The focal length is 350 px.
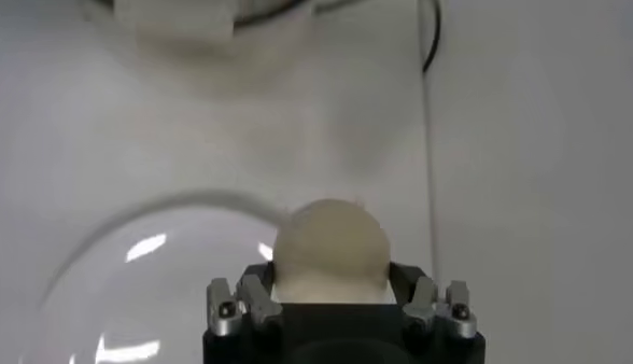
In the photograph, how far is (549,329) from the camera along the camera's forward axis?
28.3cm

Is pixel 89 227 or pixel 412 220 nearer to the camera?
pixel 89 227

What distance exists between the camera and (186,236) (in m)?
0.39

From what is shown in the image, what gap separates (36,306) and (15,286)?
0.097ft

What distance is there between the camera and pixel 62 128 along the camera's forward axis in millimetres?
398

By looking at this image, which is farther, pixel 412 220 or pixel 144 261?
pixel 412 220

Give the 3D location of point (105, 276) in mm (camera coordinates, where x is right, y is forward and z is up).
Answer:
(-221, 366, -99)

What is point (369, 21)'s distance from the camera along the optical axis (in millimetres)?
514

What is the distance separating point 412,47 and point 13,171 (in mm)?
525

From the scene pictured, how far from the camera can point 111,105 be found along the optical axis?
1.360 feet

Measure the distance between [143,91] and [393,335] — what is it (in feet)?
1.35

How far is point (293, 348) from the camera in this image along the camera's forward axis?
0.13 m

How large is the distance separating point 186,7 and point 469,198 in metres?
0.34

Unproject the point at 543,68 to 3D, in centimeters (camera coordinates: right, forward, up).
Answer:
(20.1, 31.2, 10.1)

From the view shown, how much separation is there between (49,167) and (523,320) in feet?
1.66

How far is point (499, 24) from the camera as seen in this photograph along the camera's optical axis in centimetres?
37.2

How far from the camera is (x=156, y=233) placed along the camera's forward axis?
1.257ft

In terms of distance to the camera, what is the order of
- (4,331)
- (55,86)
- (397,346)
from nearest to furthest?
(397,346) < (4,331) < (55,86)

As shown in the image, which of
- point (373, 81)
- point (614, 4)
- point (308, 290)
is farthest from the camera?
point (373, 81)

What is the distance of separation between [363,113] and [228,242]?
245 millimetres

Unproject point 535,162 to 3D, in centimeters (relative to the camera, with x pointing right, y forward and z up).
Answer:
(19.5, 31.2, 1.8)

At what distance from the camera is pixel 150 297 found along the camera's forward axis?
14.81 inches

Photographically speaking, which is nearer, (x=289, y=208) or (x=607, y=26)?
(x=607, y=26)
